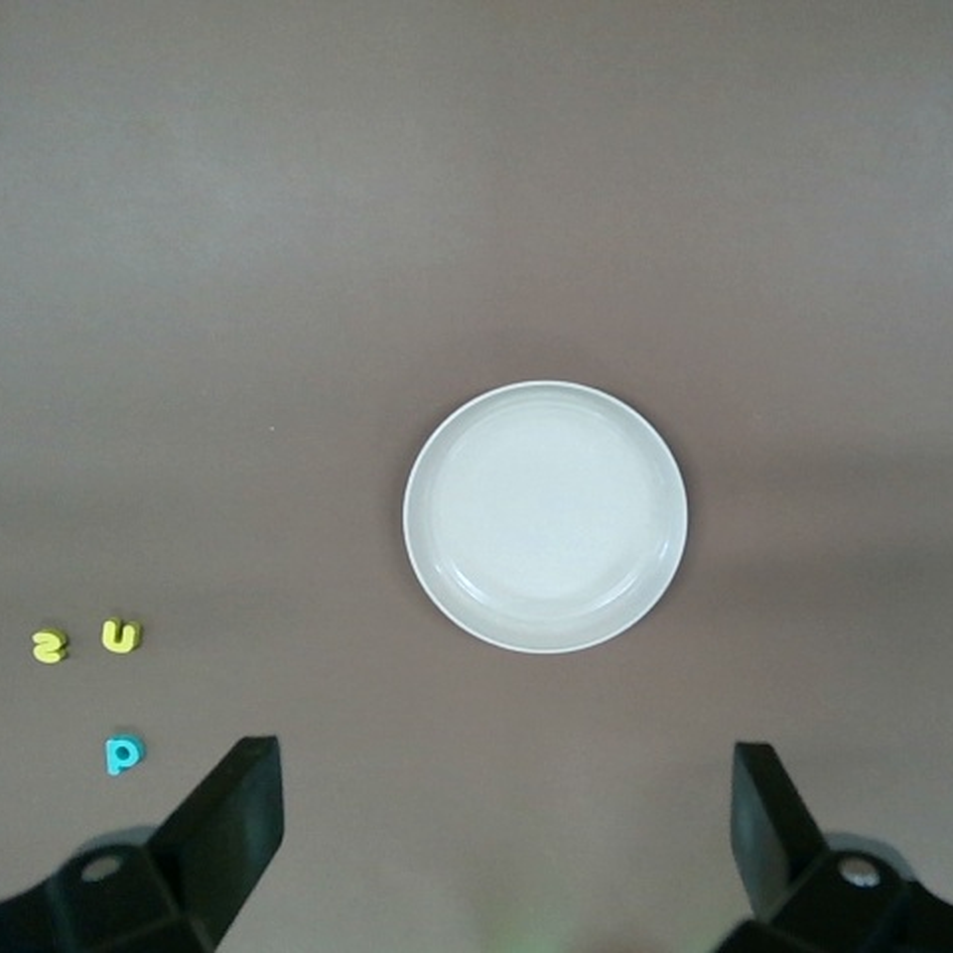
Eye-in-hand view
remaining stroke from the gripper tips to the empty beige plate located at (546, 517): 15.6 inches
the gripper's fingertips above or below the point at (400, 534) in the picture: below
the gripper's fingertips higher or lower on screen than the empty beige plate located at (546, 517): lower
